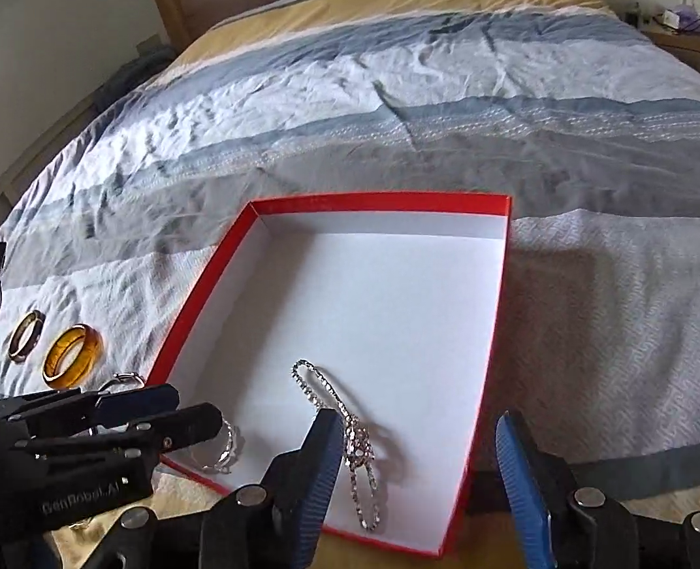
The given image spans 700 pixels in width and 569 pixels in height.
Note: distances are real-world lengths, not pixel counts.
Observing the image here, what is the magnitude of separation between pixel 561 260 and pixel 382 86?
433 millimetres

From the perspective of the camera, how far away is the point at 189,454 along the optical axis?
232 mm

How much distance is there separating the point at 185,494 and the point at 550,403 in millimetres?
220

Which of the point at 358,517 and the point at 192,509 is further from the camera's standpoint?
the point at 192,509

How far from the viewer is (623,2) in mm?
1075

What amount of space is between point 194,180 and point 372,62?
1.311 feet

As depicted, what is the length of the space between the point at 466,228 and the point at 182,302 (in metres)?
0.238

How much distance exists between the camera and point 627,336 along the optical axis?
0.190 m

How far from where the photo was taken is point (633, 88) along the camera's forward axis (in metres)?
0.412

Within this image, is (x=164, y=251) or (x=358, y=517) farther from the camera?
(x=164, y=251)

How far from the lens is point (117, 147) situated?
0.810 m

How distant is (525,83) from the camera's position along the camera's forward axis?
46.4 cm

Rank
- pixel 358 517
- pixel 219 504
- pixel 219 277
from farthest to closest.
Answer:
pixel 219 277, pixel 358 517, pixel 219 504

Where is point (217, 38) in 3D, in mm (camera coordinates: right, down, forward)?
(-519, -891, 1216)

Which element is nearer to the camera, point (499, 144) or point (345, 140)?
point (499, 144)

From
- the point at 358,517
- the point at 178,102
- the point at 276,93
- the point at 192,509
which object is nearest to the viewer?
the point at 358,517

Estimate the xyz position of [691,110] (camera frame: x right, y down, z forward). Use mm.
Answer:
(425, -245, 345)

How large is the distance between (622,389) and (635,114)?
380 mm

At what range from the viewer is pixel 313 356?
251mm

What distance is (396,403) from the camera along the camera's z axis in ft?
0.699

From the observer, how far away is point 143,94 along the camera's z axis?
121.1 centimetres

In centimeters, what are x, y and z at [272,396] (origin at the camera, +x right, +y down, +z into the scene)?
(-5.0, 6.8, 24.3)

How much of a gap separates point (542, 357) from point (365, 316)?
112 millimetres
